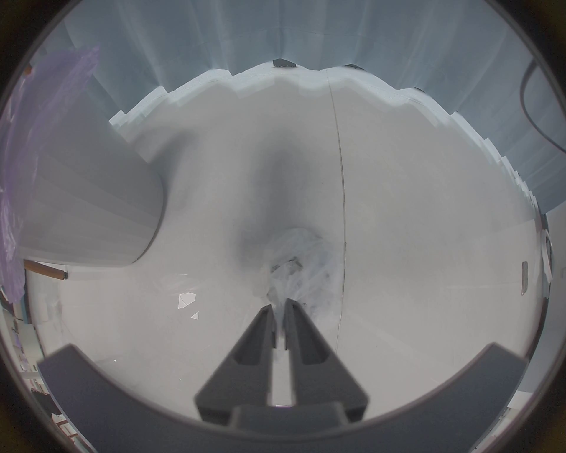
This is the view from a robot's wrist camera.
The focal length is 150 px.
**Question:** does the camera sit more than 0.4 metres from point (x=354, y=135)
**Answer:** Nope.

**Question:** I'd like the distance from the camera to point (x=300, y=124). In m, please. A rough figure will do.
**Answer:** 0.23 metres.

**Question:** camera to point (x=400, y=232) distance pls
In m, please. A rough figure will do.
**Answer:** 0.18 metres.

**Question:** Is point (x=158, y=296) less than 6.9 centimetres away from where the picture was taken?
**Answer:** Nope.

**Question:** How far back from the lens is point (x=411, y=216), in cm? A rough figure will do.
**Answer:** 18 centimetres.

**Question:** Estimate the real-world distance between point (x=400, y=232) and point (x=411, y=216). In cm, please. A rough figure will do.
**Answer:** 4 centimetres.

